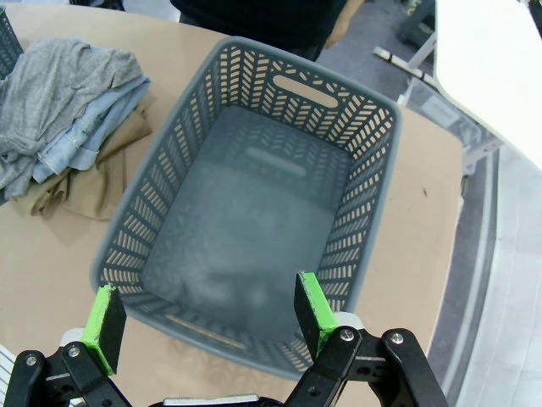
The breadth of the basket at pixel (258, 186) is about 23.2 cm.
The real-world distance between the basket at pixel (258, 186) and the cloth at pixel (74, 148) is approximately 24.3 cm.
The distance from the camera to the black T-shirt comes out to 48.5 cm.
